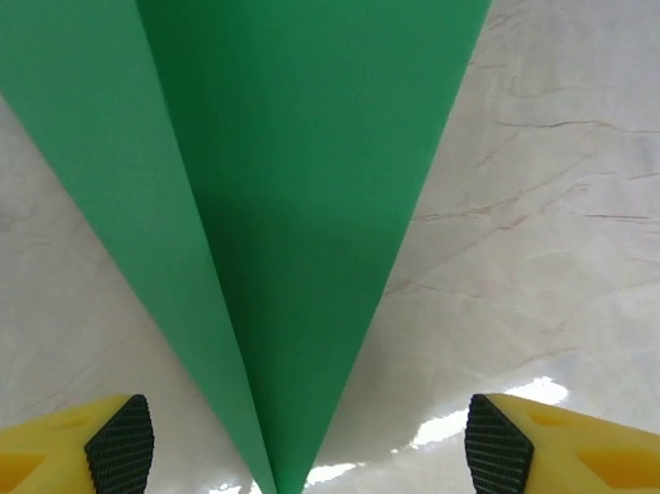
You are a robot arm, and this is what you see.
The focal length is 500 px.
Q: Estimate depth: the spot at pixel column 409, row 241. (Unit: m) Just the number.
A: 0.125
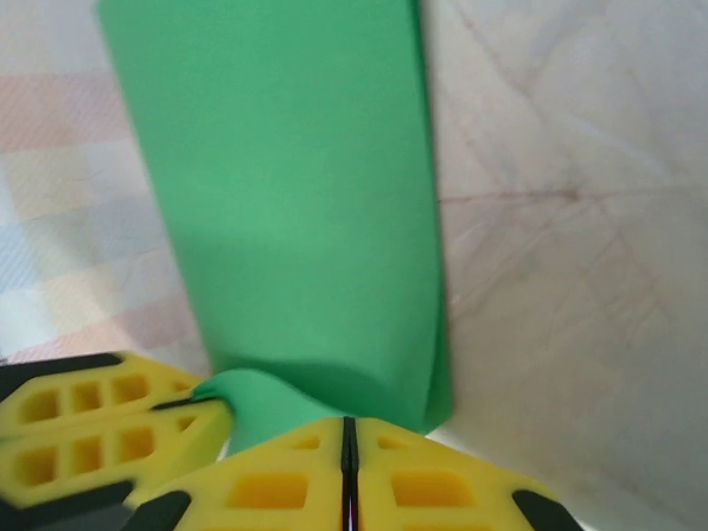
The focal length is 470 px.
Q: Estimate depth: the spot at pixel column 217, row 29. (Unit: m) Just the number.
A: 0.100
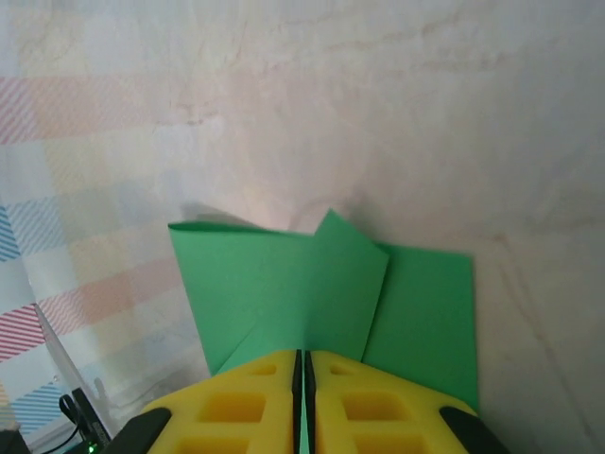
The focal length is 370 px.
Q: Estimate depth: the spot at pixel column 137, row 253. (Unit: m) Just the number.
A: 0.166
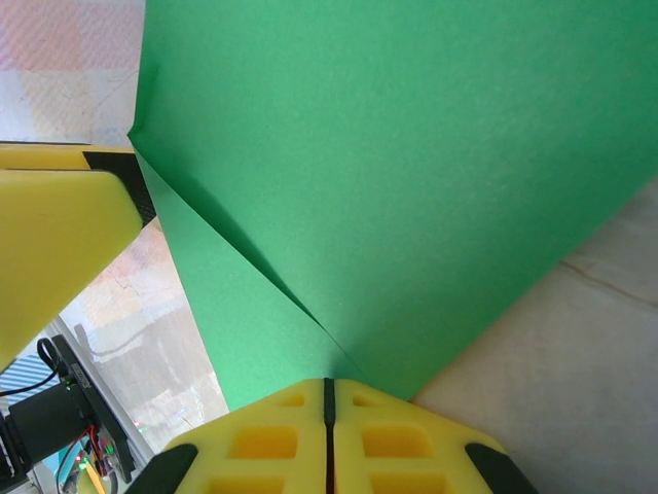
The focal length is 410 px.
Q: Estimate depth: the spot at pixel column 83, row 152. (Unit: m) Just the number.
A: 0.119
